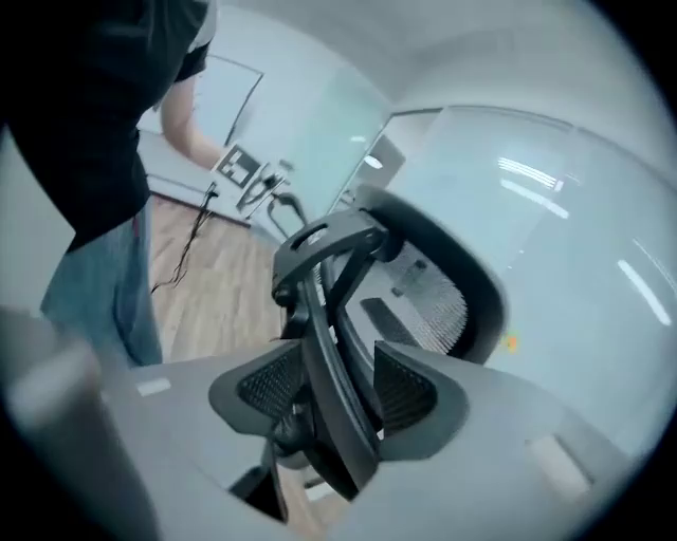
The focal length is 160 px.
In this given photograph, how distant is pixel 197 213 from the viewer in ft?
5.31

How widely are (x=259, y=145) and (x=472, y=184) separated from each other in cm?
204.6

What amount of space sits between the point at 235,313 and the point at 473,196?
178.4 cm

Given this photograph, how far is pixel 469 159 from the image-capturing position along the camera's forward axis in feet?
2.49

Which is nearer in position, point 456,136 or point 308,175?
point 456,136

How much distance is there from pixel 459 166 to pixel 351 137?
1.40 m

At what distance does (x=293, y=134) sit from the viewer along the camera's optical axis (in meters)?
1.48

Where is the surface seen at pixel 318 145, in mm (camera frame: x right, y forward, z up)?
(-244, 1627, 1444)

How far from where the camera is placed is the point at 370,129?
1623 mm

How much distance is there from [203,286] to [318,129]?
2.00m

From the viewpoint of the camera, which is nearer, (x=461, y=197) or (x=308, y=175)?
(x=461, y=197)

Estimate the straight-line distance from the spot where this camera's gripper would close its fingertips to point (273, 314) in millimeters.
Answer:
1346

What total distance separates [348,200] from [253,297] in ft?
5.70

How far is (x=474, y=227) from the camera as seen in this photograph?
0.71 meters

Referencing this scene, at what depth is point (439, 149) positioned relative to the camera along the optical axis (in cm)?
95.9

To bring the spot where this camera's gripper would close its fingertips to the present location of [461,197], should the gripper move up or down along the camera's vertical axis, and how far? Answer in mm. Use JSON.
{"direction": "up", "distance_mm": 477}

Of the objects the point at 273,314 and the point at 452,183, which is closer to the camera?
the point at 452,183

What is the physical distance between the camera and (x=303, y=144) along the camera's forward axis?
157.4cm

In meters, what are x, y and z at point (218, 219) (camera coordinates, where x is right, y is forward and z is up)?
(-1.648, 1.829, 0.645)

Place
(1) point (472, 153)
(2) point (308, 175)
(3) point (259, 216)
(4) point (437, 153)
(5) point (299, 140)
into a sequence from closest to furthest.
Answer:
(3) point (259, 216) < (1) point (472, 153) < (4) point (437, 153) < (5) point (299, 140) < (2) point (308, 175)

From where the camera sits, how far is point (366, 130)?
1.62 metres

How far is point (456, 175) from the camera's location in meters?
0.83

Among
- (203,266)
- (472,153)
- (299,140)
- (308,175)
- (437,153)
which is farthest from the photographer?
(308,175)

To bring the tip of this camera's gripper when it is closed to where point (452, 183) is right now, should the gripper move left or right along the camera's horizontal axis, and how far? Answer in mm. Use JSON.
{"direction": "right", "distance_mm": 744}

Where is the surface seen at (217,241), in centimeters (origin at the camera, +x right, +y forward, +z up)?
(-135.6, 151.6, 27.9)

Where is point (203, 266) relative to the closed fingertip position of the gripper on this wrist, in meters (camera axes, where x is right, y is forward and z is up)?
(-1.201, 1.066, 0.050)

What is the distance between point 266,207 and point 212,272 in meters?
1.37
